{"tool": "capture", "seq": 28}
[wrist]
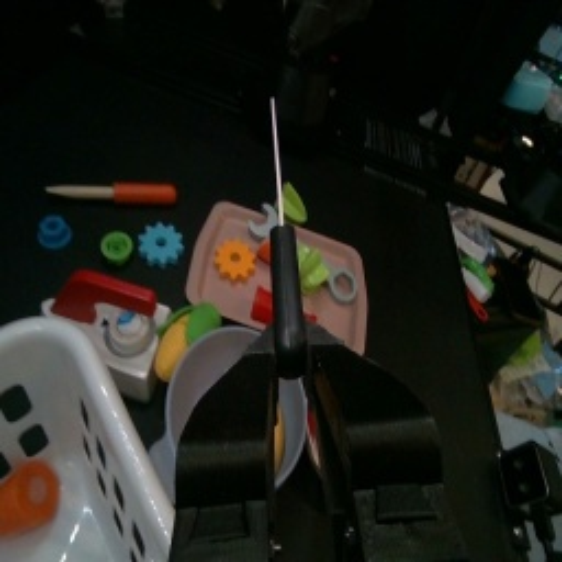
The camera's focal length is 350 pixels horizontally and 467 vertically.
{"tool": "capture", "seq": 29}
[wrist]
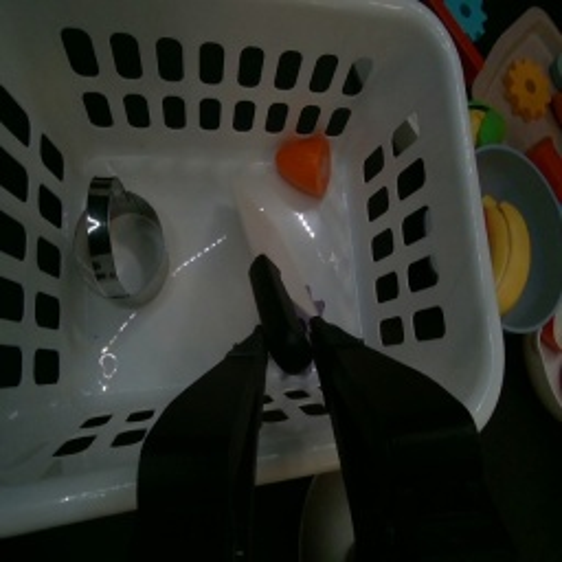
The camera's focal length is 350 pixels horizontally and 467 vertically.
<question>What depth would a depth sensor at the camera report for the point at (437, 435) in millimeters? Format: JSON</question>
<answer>{"estimate_mm": 72}</answer>
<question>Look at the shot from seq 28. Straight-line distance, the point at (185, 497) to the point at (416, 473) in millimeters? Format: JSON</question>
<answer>{"estimate_mm": 47}</answer>
